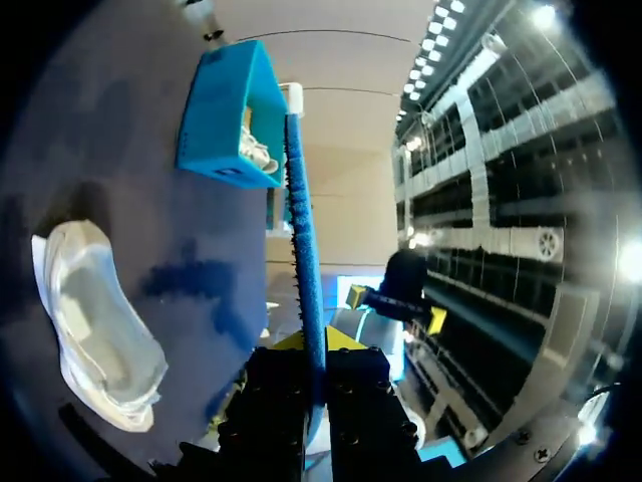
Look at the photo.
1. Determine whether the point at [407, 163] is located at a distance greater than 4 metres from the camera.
Yes.
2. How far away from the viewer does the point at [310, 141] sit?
About 2.44 metres.
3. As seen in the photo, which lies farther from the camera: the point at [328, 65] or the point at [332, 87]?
The point at [332, 87].
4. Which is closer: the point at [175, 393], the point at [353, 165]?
The point at [175, 393].
